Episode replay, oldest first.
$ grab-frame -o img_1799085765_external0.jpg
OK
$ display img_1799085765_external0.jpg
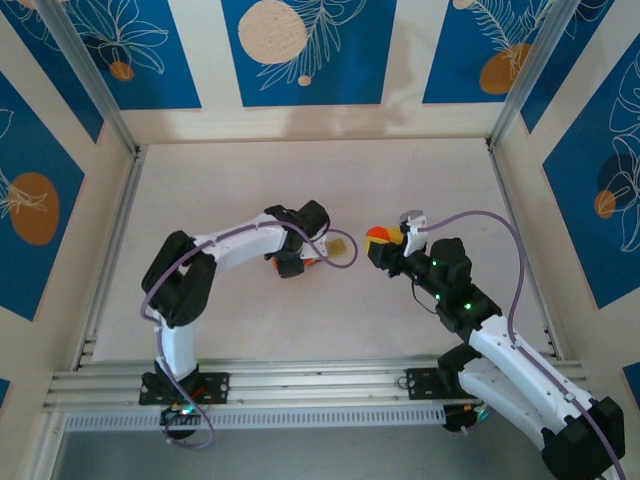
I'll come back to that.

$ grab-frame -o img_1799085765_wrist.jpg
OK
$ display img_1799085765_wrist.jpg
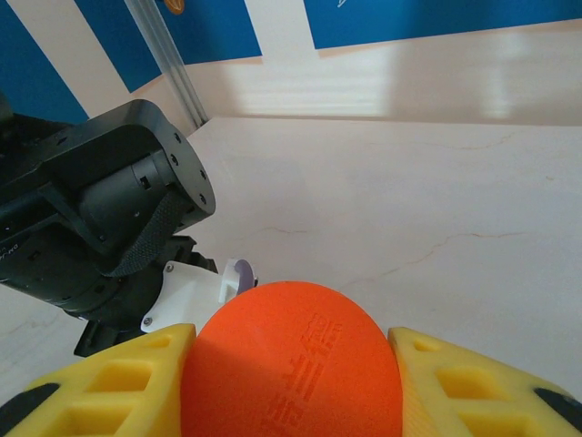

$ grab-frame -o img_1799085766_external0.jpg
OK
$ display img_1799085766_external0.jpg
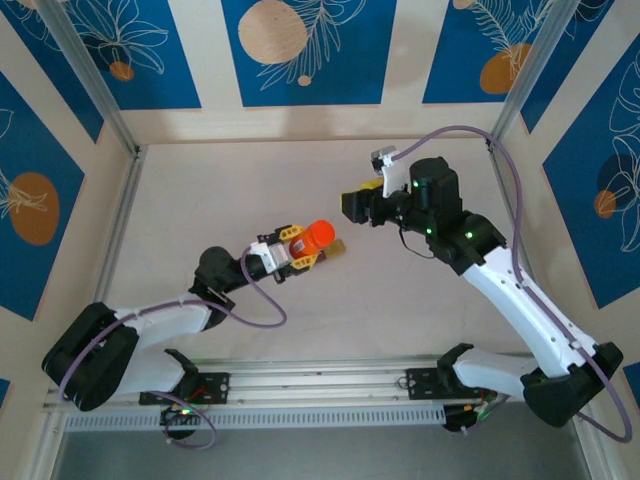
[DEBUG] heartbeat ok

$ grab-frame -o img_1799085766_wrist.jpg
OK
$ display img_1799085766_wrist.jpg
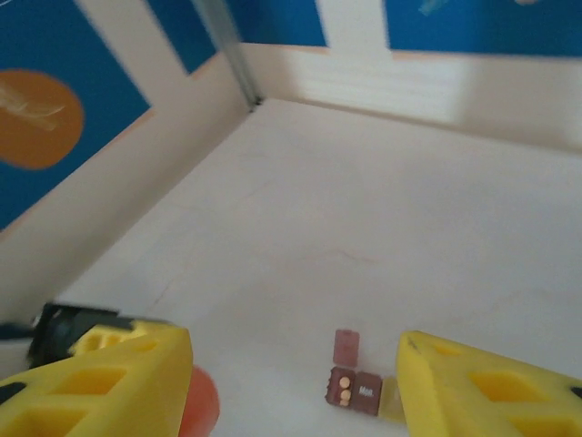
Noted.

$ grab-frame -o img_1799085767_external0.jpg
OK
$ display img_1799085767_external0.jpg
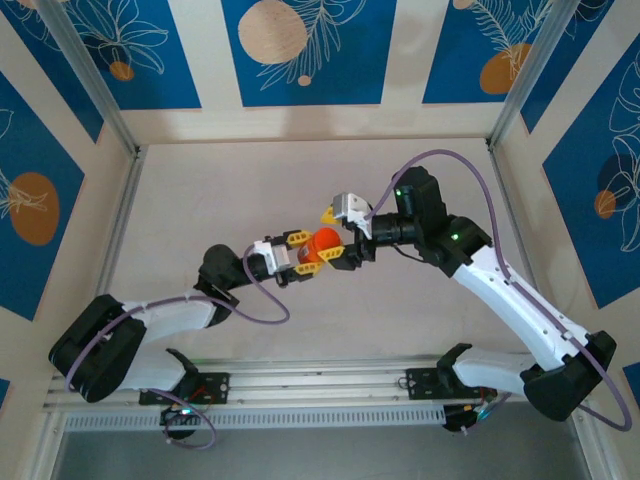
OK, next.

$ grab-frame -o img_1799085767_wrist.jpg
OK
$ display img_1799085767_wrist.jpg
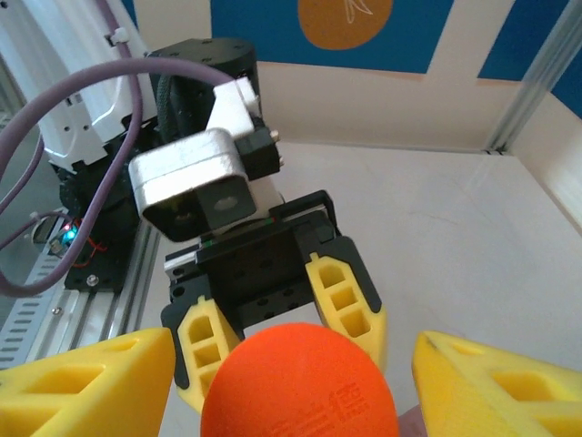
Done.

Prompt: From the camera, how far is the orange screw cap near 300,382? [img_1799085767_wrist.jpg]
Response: 8.5 centimetres

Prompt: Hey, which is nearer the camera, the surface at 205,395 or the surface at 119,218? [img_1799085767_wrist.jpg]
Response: the surface at 205,395

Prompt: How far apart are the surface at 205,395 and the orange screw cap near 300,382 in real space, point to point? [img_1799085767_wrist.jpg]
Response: 7.7 centimetres

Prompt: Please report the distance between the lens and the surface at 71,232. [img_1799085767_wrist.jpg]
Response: 48.0 centimetres

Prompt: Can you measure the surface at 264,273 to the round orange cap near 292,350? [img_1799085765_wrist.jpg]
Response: 35.6 centimetres

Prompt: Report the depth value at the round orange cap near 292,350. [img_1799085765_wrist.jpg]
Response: 8.0 centimetres

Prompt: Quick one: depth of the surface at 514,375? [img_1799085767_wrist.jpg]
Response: 7.0 centimetres

